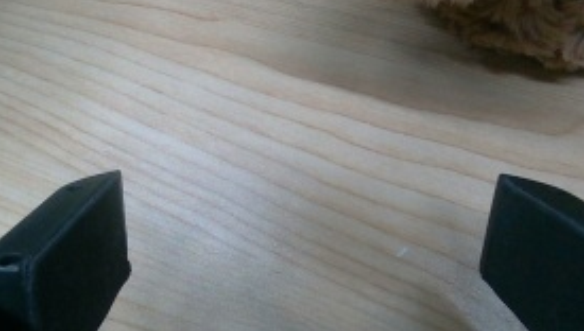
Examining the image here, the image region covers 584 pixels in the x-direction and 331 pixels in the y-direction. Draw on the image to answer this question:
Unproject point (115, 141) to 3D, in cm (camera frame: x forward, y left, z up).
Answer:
(14.9, 5.8, 0.8)

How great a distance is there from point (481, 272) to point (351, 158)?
0.048m

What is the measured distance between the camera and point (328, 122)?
0.493 ft

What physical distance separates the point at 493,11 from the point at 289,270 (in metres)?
0.099

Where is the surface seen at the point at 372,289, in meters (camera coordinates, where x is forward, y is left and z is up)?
(0.118, -0.020, -0.031)

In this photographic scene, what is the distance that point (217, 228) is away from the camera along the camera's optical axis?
0.423 ft

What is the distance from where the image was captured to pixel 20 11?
19.5cm

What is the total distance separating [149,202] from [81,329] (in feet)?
0.209

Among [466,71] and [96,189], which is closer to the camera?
[96,189]

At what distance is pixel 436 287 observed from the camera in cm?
11.7

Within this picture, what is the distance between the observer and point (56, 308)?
0.065m

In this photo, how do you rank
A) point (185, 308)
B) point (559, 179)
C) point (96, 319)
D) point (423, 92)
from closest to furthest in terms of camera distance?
point (96, 319) → point (185, 308) → point (559, 179) → point (423, 92)

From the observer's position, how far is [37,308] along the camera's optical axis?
2.36 inches

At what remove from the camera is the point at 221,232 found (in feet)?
0.421

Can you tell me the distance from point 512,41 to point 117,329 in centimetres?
14.3

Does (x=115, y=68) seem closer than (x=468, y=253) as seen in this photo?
No

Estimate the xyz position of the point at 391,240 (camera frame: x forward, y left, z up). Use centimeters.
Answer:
(12.5, -2.6, -2.0)

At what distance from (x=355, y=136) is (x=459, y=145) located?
0.102 feet

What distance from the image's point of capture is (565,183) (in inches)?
5.30

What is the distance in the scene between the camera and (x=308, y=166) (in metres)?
0.140

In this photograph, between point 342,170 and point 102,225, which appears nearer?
point 102,225

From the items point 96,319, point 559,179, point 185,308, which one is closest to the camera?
point 96,319

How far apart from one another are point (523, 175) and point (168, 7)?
14.7cm
